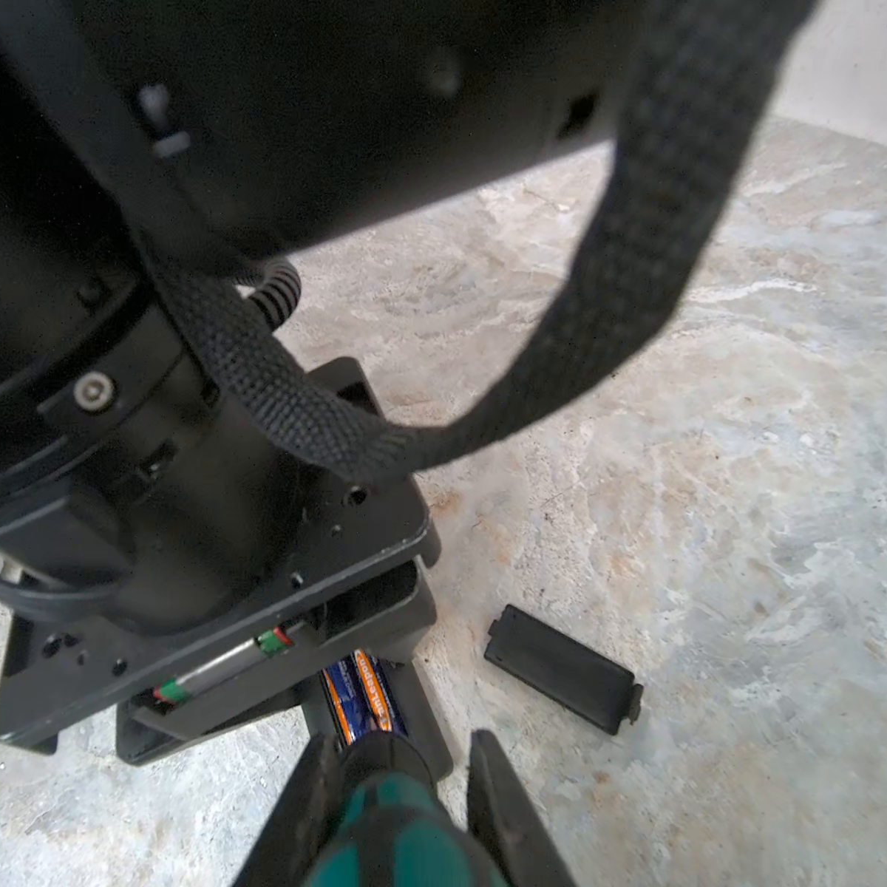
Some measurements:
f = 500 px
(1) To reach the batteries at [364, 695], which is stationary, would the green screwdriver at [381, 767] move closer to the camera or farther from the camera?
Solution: farther
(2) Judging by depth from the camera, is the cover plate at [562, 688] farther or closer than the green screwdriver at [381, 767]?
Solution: farther
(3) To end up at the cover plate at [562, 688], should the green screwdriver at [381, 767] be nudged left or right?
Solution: right
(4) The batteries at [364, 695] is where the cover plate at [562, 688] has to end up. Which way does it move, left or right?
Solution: left
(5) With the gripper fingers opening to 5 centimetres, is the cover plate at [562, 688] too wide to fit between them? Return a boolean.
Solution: false
